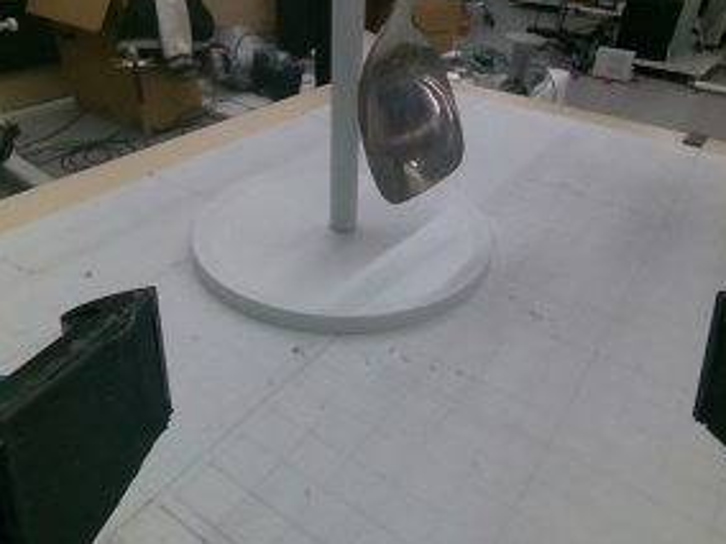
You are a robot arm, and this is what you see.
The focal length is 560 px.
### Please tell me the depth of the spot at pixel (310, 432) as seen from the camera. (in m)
0.261 m

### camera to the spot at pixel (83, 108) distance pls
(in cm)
243.6 cm

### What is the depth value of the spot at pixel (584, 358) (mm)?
309 mm

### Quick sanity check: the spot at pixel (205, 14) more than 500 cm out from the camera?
no

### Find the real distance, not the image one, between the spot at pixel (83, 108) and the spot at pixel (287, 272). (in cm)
249.4 cm

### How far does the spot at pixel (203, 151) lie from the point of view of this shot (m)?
0.528 m

